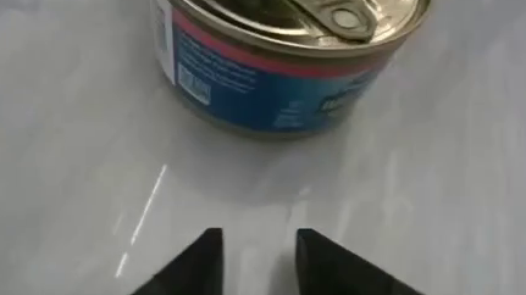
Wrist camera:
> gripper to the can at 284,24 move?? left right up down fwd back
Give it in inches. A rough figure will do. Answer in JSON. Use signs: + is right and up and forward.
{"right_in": 0, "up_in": 2, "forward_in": 0}
